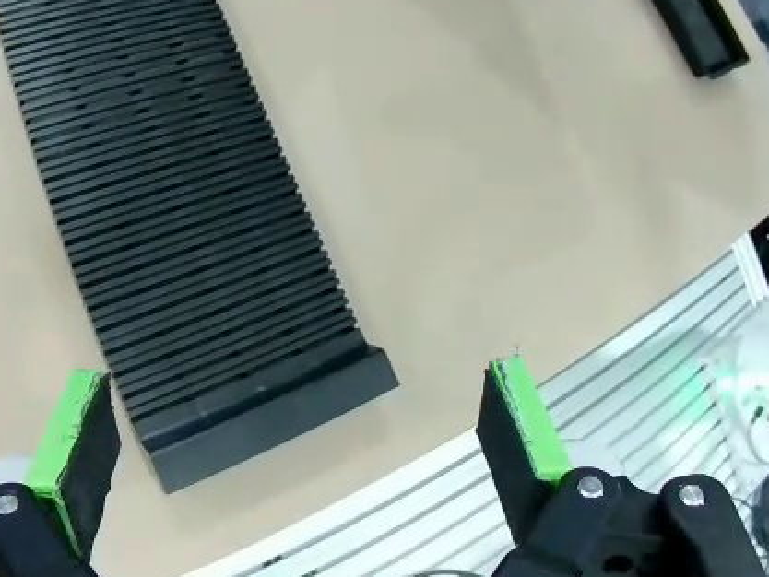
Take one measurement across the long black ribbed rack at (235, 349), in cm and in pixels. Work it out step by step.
Physical size ≈ 17.4 cm
Opposite edges: (52, 204), (263, 111)
Size in the image = √((263 - 52)² + (204 - 111)²) = 231 px
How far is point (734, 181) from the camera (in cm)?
73.2
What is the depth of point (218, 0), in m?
0.563
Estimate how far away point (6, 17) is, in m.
0.471
